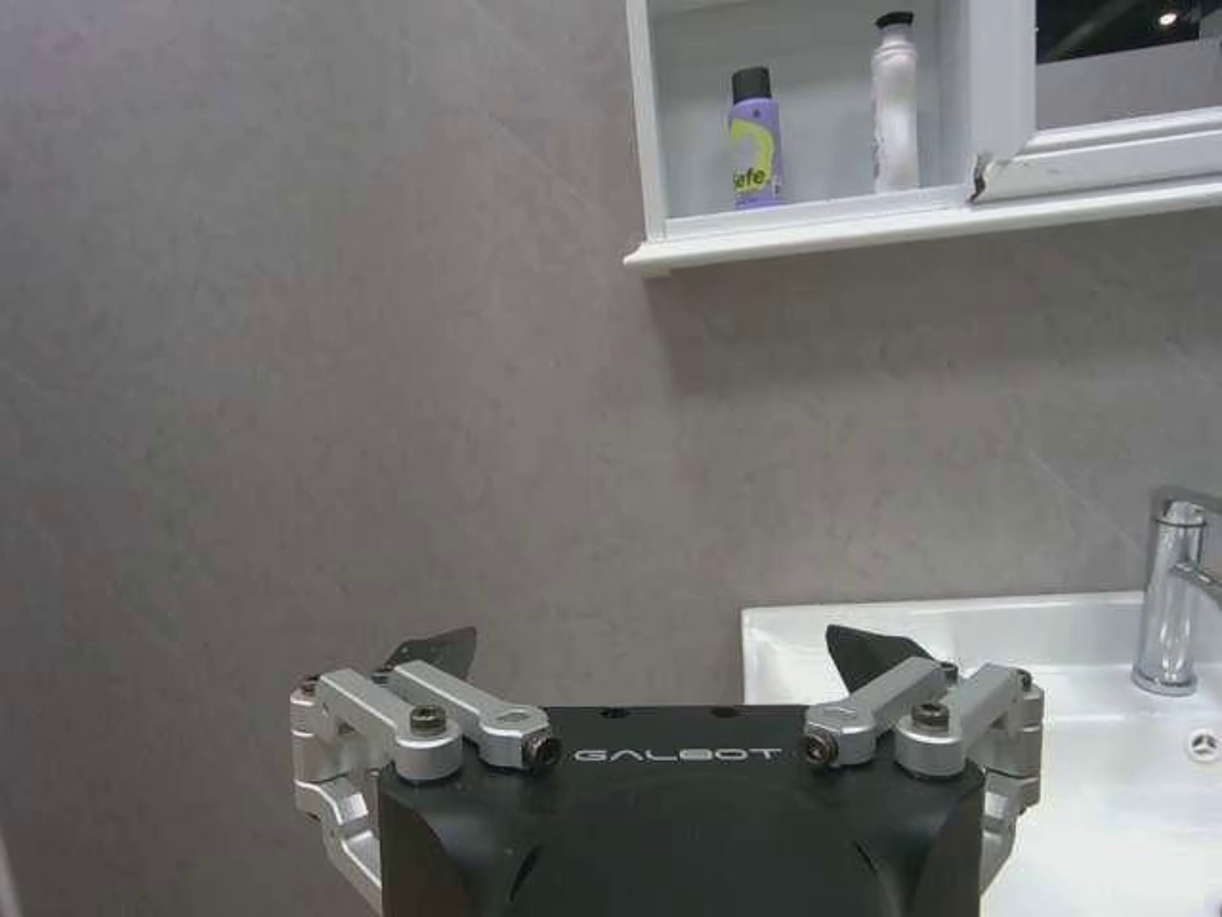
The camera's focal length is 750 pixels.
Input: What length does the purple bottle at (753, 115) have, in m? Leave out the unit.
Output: 0.119
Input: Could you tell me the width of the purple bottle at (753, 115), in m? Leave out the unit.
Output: 0.041
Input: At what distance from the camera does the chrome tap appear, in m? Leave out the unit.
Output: 0.676
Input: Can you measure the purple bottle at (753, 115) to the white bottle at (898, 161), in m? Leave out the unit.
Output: 0.132
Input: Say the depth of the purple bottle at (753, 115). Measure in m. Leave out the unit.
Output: 0.653
